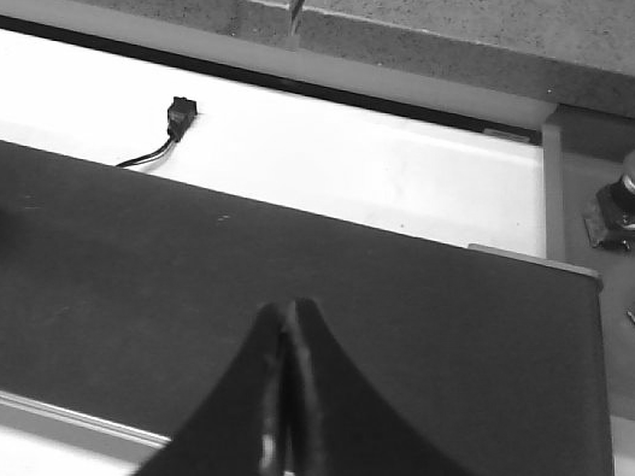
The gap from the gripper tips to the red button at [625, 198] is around 371 mm.
